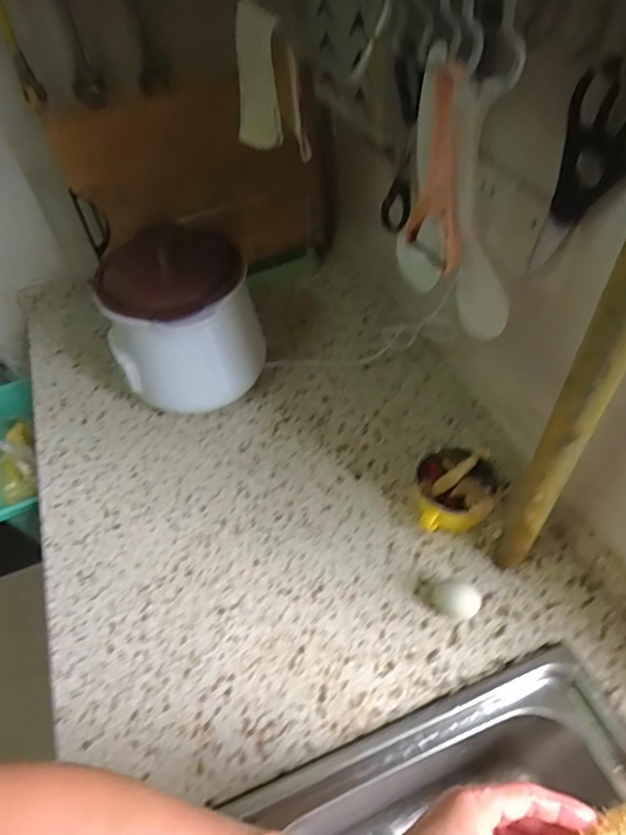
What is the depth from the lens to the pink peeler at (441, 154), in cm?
40.9
